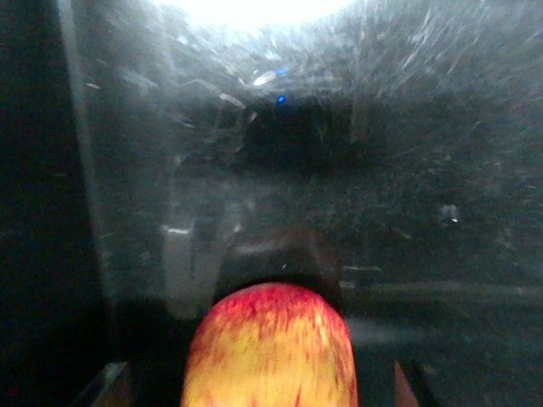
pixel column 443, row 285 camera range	0.195 meters
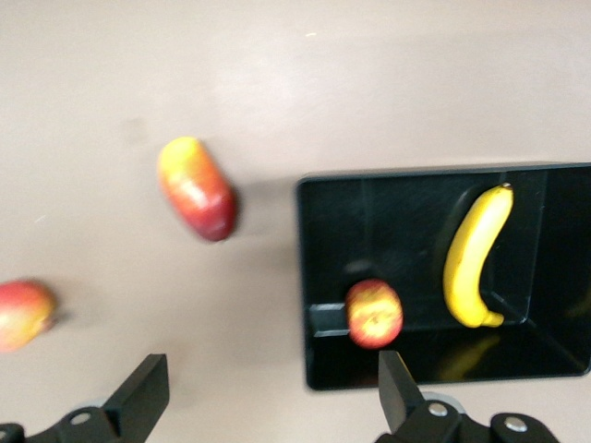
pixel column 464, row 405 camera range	0.526 meters
